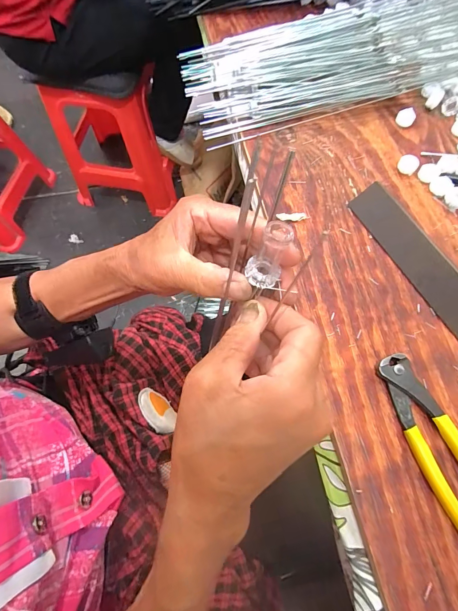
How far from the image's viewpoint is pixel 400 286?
1.112 ft

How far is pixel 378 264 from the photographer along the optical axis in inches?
13.76

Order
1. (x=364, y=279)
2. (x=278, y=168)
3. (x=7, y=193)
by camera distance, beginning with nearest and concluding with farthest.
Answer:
(x=364, y=279)
(x=278, y=168)
(x=7, y=193)

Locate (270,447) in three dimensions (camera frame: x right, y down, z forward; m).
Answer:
(0.021, 0.071, 0.163)

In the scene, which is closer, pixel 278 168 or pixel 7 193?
pixel 278 168

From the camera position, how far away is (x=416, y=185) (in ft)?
1.281

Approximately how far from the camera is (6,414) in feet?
0.942

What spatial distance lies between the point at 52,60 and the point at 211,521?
101.2cm

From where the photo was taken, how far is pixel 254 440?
0.162 metres

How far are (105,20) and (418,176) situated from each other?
2.520 feet

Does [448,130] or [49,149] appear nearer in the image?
[448,130]

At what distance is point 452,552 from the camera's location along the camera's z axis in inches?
9.96

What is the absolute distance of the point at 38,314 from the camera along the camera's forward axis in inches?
11.80

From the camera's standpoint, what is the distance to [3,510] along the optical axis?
0.215 m

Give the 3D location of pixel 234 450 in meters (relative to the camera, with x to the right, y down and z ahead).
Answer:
(0.003, 0.073, 0.164)

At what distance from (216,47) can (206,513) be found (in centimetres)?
55.4

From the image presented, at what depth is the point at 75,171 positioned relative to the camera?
1.142m

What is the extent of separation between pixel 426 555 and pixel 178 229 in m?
0.314

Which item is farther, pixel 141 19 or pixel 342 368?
pixel 141 19

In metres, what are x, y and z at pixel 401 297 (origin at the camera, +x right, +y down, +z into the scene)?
(0.178, -0.008, 0.335)

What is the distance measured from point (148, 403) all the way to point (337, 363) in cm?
20.4

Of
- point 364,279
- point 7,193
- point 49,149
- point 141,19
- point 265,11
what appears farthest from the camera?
point 49,149

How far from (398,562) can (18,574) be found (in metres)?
0.271
